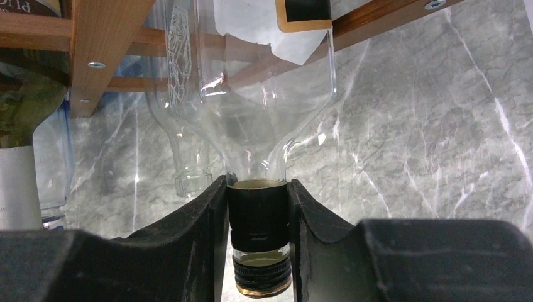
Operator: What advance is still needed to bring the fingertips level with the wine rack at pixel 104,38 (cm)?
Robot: 2.2
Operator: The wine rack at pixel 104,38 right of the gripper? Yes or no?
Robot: No.
